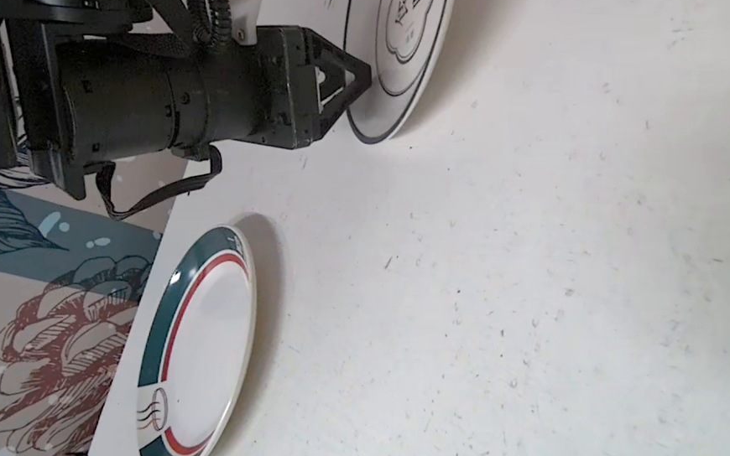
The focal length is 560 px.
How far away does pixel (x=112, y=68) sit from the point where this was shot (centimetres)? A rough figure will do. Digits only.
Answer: 30
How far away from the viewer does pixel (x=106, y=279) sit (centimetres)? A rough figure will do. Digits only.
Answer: 76
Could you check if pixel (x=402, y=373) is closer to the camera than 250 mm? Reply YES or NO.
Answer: NO
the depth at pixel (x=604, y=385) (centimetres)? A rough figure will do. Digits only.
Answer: 22
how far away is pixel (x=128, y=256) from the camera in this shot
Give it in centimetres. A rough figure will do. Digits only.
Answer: 77
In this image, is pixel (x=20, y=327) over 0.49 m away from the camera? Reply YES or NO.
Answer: YES
